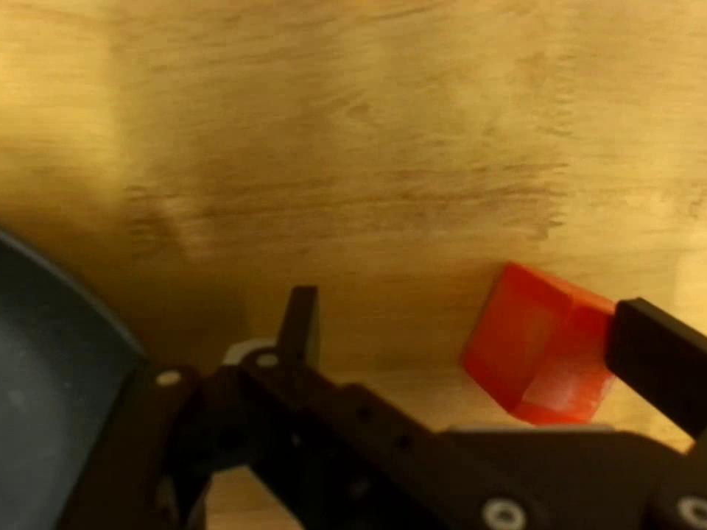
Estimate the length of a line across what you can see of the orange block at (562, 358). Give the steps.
Physical size ≈ 4.3 cm
Edges: (478, 320), (610, 380)
Apparent size = √((610 − 478)² + (380 − 320)²) = 145 px
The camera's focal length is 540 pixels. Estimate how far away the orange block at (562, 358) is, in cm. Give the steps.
Depth = focal length × physical size ÷ apparent size = 540 × 4.3 ÷ 145 = 16.0 cm
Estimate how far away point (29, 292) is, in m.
0.145
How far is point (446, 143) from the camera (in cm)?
16.6
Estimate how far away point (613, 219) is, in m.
0.178
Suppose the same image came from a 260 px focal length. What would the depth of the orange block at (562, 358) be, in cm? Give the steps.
Depth = focal length × physical size ÷ apparent size = 260 × 4.3 ÷ 145 = 7.7 cm
